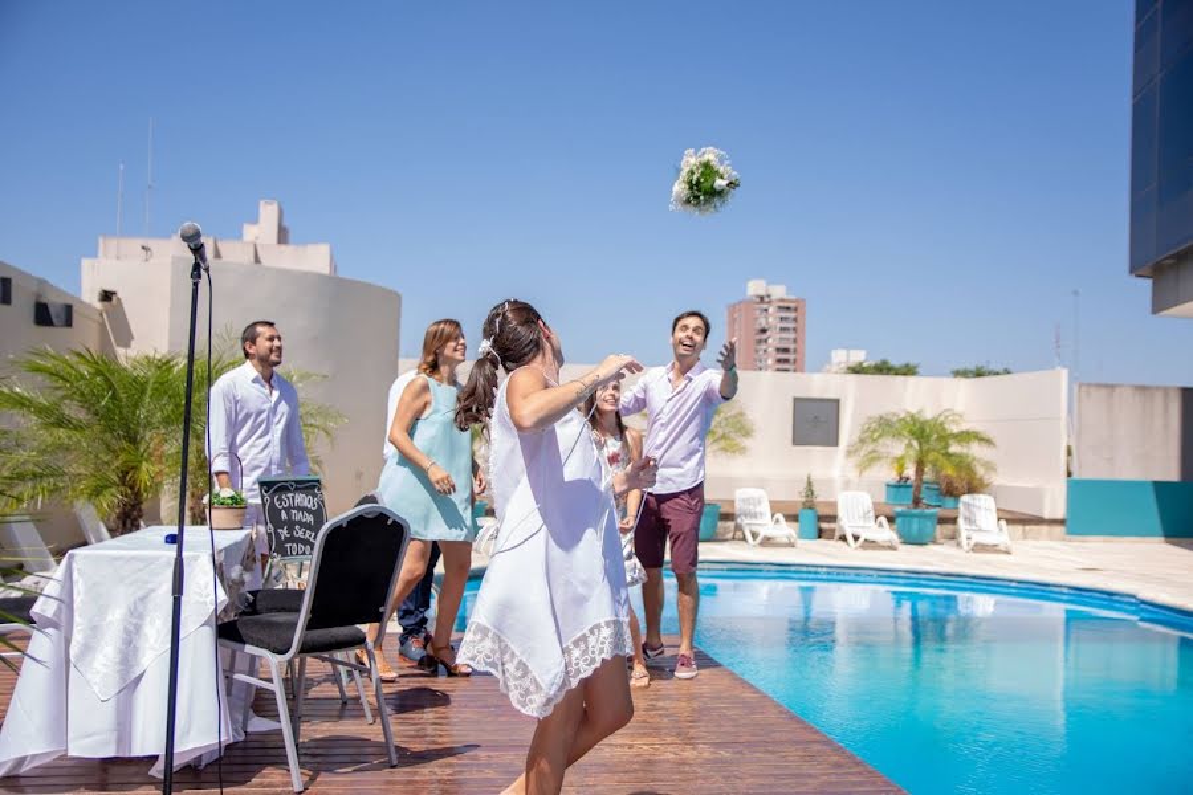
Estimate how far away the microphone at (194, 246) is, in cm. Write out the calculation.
Opposite edges: (190, 221), (202, 269)
Physical size parallel to the image plane ≈ 14.0 cm
Size in pixels = √((202 − 190)² + (269 − 221)²) = 49 px
Focal length ≈ 1000 px
Depth = focal length × physical size / size in pixels = 1000 × 14.0 / 49 = 285.7 cm
